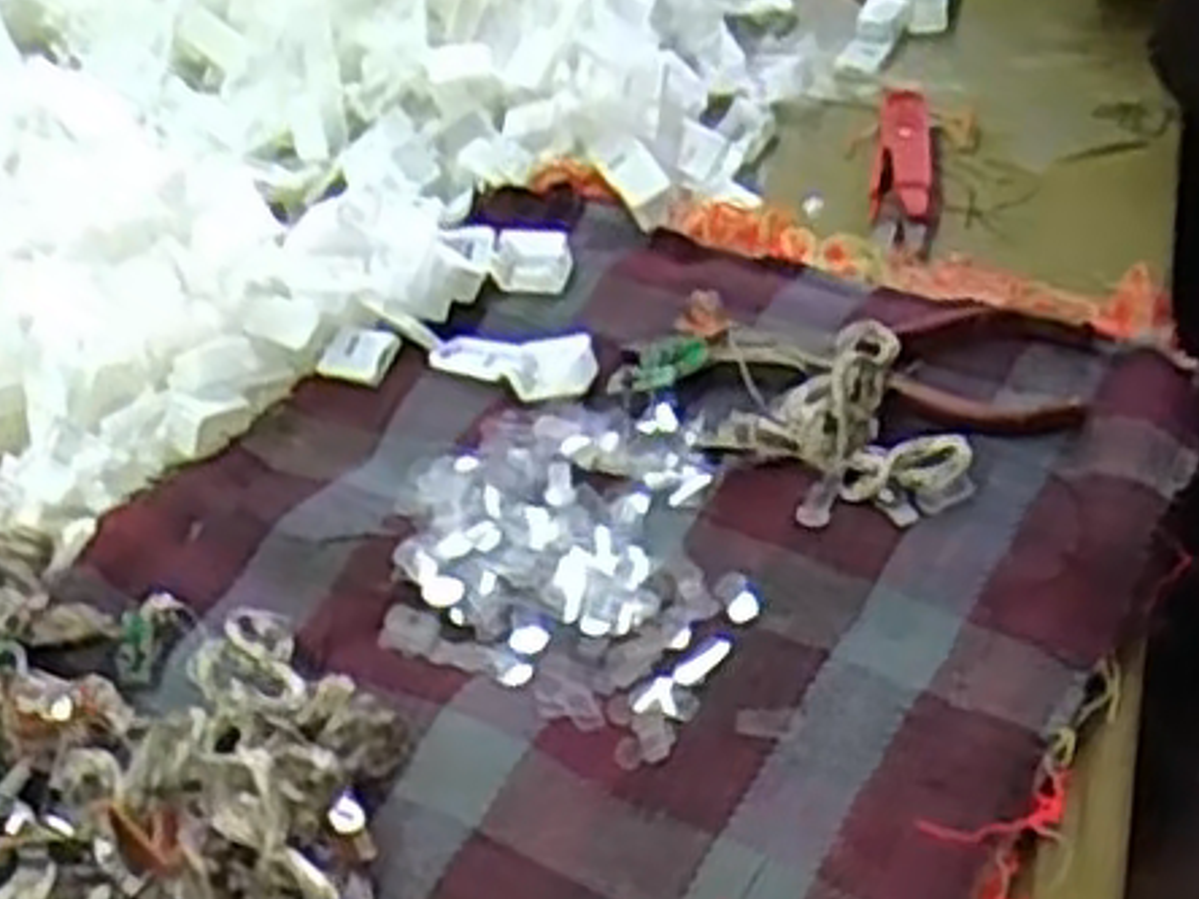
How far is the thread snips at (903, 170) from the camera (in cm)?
64.1
